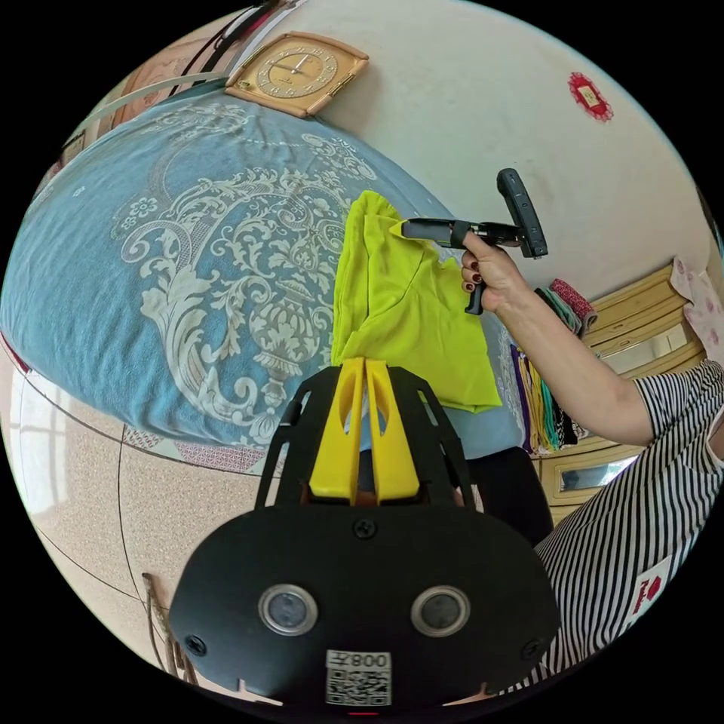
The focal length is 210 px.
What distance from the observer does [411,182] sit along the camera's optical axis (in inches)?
32.17

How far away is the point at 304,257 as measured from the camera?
0.32 m

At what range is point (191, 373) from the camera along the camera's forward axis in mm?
178

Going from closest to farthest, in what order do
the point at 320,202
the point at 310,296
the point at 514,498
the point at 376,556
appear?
the point at 376,556 < the point at 310,296 < the point at 320,202 < the point at 514,498

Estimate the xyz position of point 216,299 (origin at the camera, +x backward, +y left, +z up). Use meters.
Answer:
(-0.216, 0.184, 0.086)

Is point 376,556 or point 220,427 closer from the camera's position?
point 376,556

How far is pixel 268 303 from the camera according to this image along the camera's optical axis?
0.26 metres

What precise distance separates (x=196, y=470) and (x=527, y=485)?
126.0 centimetres

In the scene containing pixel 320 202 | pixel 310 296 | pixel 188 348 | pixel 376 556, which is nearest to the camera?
pixel 376 556

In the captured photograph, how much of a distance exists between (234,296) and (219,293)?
2.0cm

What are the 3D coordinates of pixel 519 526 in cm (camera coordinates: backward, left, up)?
(-44.6, -49.3, -50.1)

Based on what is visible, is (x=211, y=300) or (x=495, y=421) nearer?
(x=211, y=300)

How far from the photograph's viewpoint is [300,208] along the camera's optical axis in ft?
1.15

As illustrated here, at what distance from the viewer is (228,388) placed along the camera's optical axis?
0.658 feet

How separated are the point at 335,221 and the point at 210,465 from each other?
965mm

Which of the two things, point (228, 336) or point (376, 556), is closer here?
point (376, 556)

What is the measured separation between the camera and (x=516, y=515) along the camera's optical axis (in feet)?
1.57

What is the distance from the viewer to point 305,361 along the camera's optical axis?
10.59 inches

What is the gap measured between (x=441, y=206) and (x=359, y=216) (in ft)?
3.15

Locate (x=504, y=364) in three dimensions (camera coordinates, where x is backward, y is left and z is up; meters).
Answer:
(-0.800, -0.600, 0.016)

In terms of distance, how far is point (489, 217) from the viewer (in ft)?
3.46

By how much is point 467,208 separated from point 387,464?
1564 mm

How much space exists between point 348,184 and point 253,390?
0.64 m
